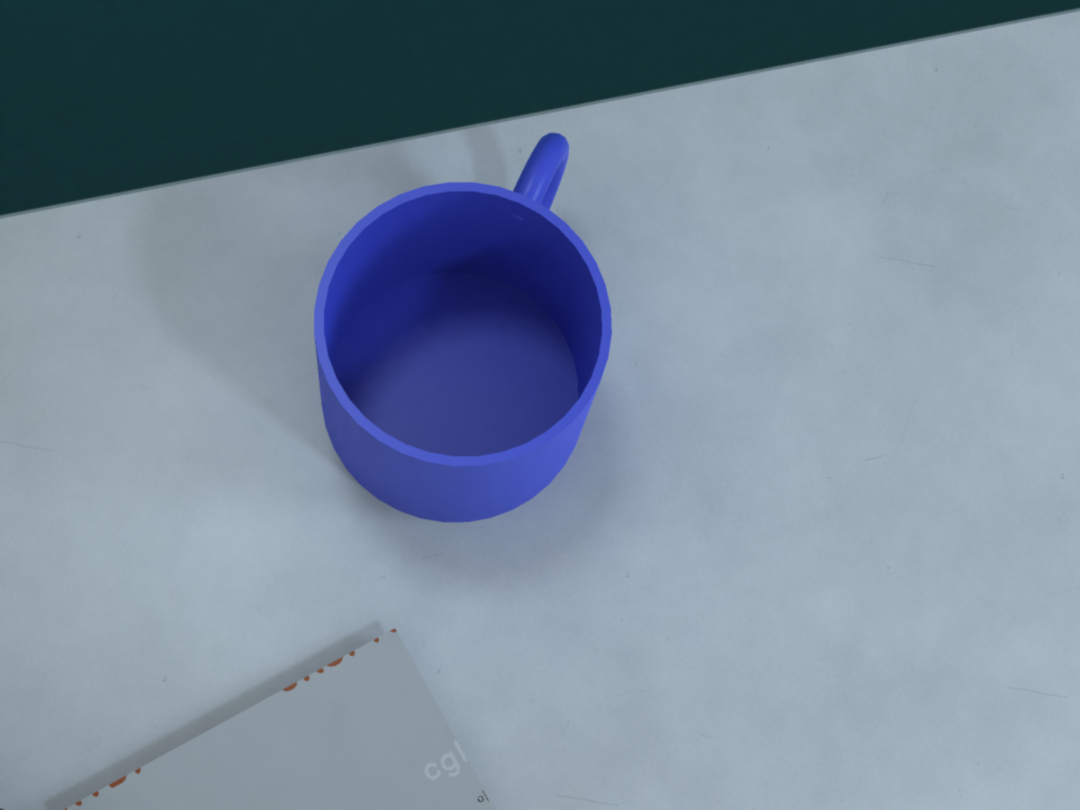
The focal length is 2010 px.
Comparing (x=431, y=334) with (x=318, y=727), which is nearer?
(x=318, y=727)

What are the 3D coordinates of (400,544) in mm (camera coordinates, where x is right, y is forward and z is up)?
(-47, 681, -47)

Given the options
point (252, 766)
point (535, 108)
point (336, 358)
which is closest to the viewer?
point (252, 766)

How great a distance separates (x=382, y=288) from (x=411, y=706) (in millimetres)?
144

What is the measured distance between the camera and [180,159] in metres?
1.584

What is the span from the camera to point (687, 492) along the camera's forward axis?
2.276ft

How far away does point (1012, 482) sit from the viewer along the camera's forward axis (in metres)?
0.704

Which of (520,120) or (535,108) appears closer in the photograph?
(520,120)

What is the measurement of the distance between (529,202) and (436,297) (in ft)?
0.270

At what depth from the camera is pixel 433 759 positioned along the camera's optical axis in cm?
65.4

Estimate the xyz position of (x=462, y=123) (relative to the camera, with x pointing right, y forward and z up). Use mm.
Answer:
(-64, 1649, 230)

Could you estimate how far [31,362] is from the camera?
0.688 m

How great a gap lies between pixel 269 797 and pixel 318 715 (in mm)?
30

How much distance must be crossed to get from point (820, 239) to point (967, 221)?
2.15 inches

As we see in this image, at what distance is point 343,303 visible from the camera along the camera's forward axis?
0.663 metres

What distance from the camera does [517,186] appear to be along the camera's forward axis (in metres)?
0.643

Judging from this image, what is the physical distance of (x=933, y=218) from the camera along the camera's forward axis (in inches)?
28.66
